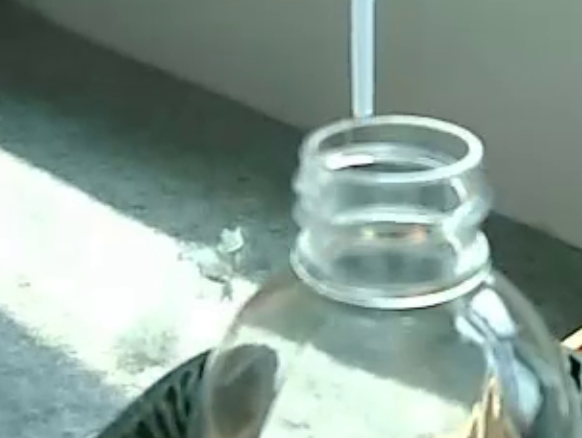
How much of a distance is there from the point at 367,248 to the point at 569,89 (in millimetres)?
393

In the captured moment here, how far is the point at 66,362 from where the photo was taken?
352mm

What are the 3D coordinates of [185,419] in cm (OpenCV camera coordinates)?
(-1.2, 2.4, 10.7)

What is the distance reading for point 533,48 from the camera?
1.537ft

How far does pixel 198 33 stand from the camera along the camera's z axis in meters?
0.62

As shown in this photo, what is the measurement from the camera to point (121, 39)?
671 millimetres

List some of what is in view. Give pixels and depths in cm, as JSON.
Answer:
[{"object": "bottle", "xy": [387, 362], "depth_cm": 10.2}]

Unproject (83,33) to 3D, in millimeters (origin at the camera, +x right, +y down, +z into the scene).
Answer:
(-159, -144, 697)

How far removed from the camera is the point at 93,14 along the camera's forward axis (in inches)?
26.86

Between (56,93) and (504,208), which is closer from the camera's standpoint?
(504,208)

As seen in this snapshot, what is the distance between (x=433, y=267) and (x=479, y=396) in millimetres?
16

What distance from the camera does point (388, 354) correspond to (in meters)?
0.10

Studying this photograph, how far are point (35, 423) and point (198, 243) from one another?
14.1cm

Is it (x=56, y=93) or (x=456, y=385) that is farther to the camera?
(x=56, y=93)

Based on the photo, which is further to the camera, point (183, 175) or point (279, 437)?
point (183, 175)

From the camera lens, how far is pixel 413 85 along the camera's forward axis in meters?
0.53

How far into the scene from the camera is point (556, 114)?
0.47m

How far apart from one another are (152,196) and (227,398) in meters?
0.38
